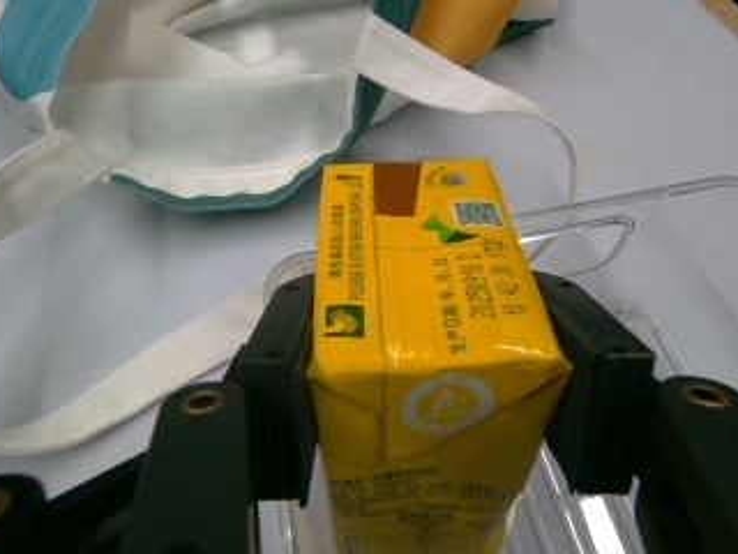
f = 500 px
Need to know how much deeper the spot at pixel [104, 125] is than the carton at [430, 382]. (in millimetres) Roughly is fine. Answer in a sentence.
Relative to the carton at [430, 382], the spot at pixel [104, 125] is further back by 181 mm.

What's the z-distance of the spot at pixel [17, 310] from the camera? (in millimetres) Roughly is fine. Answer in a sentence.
The spot at pixel [17, 310] has a depth from the camera of 232 mm.

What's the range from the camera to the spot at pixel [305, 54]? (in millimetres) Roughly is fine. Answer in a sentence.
The spot at pixel [305, 54] is at a depth of 290 mm.

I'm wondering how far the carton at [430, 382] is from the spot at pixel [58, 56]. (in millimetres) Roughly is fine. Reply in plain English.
Straight-line distance, the spot at pixel [58, 56] to the carton at [430, 382]: 229 mm.

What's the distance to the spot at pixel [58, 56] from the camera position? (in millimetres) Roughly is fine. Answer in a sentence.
From the viewpoint of this photo, the spot at pixel [58, 56] is 215 mm away.

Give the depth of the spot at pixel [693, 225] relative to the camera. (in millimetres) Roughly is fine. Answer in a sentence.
The distance from the camera to the spot at pixel [693, 225] is 249 mm.

